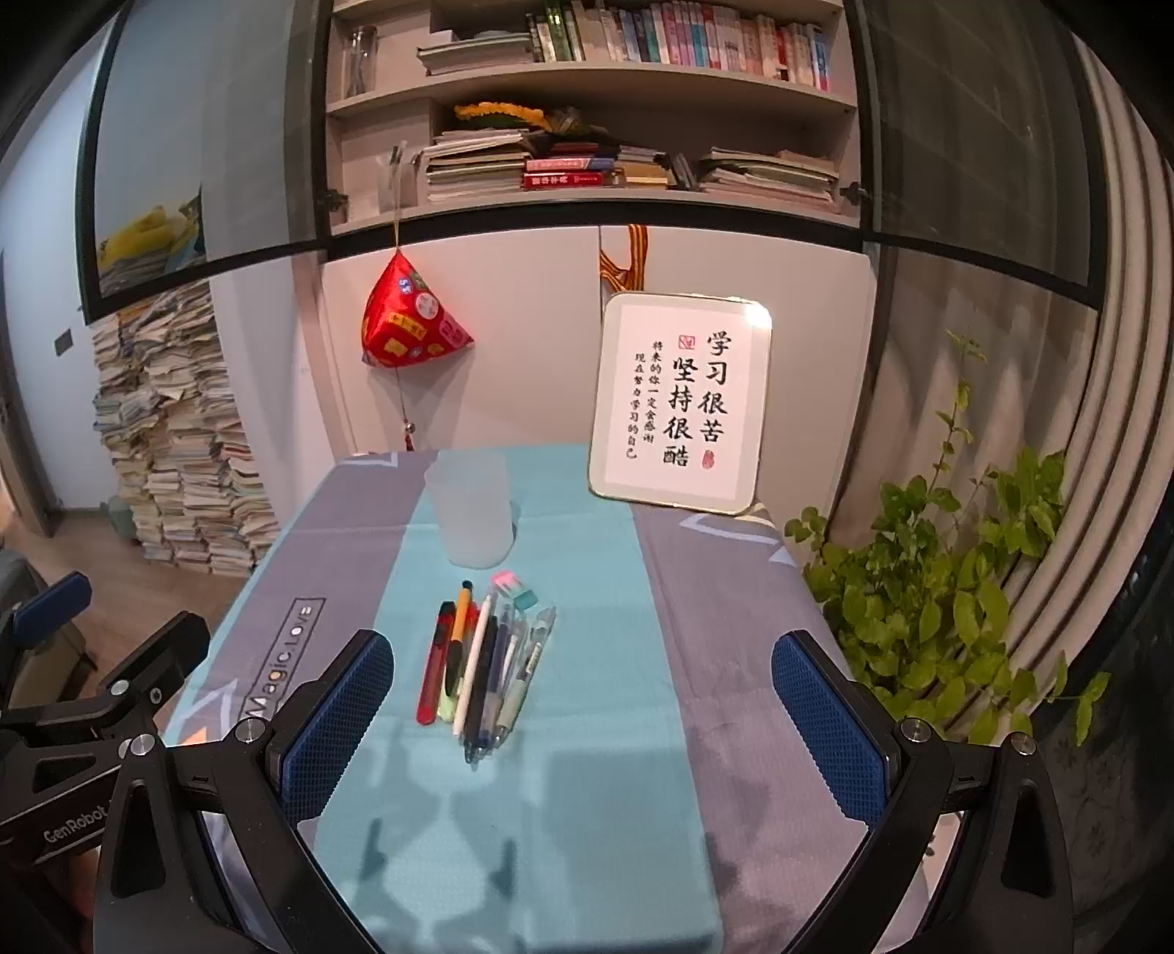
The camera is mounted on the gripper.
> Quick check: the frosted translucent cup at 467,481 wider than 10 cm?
no
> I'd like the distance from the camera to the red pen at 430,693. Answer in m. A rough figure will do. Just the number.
0.30
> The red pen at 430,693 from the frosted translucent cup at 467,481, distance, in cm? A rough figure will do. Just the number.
19
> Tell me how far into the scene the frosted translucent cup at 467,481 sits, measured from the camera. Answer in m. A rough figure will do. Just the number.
0.41
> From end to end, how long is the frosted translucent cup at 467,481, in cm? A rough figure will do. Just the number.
11
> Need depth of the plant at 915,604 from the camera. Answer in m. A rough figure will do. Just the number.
0.51
